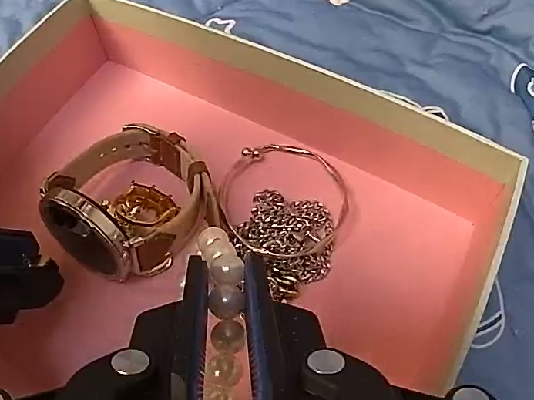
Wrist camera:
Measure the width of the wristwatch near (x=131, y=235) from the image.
2.4 inches
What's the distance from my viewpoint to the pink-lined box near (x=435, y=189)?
6.7 inches
